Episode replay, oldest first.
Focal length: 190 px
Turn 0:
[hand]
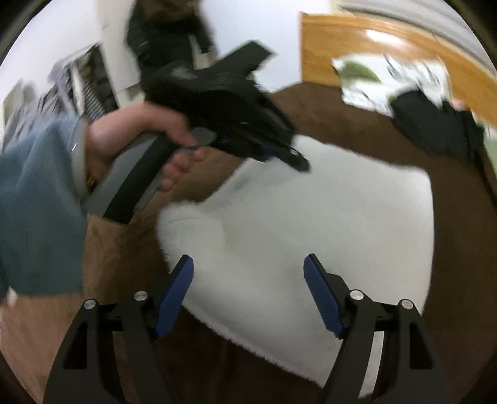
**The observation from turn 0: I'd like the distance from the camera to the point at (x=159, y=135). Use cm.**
13.1 cm

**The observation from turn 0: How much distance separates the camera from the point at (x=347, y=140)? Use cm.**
40.5 cm

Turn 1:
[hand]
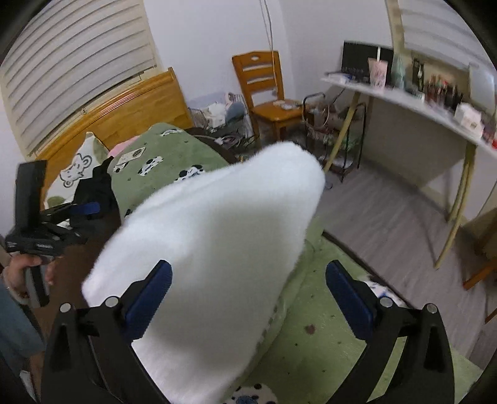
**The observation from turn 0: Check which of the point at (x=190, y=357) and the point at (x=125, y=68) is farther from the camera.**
the point at (x=125, y=68)

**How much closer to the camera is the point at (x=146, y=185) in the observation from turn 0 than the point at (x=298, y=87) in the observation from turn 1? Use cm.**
128.1 cm

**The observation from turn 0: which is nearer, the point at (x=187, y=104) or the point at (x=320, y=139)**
the point at (x=187, y=104)

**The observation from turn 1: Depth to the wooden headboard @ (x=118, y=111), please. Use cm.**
85.9 cm

